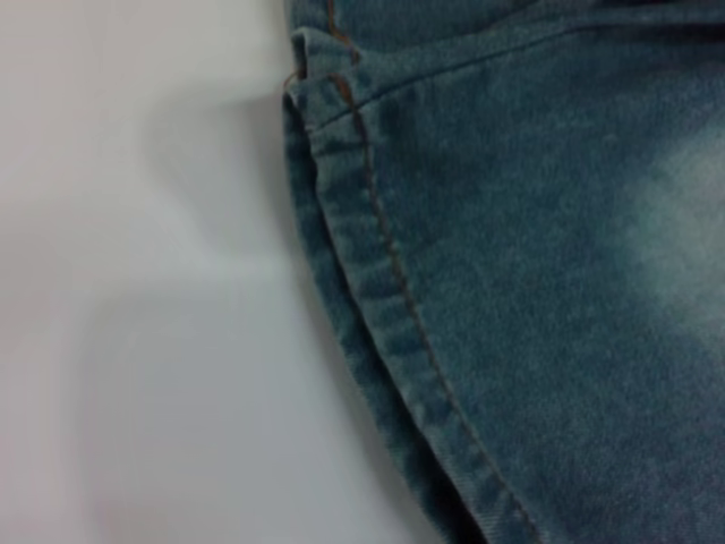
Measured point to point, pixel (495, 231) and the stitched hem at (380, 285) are 4 cm apart.
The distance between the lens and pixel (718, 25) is 23 cm.
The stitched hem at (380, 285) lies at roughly 21 cm from the camera.
